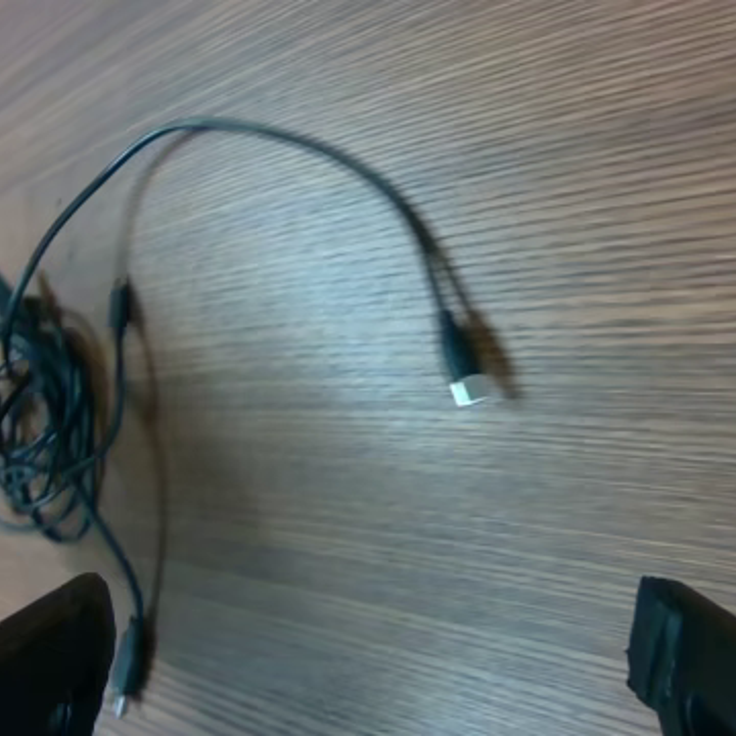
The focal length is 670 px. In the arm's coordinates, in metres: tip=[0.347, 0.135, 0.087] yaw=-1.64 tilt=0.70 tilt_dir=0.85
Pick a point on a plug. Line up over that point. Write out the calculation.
Plug: at (473, 387)
Going straight down, the gripper lands at: (586, 489)
Gap right in the picture ≈ -0.034 m
Gap up in the picture ≈ 0.026 m
Picture right, in the arm's axes = (cos(yaw), sin(yaw)) = (cos(-1.64), sin(-1.64)) = (-0.069, -0.998)
Picture up, in the arm's axes = (-sin(yaw), cos(yaw)) = (0.998, -0.069)
Move = gap right × picture right + gap up × picture up = -0.034 × (-0.069, -0.998) + 0.026 × (0.998, -0.069) = (0.028, 0.032) m
Goal = tip + move = (0.347, 0.135) + (0.028, 0.032) = (0.375, 0.167) m
Distance to move = √(0.028² + 0.032²) = 0.043 m
Lined up to begin with (within 0.02 m)? 0.043 ≥ 0.02, so no
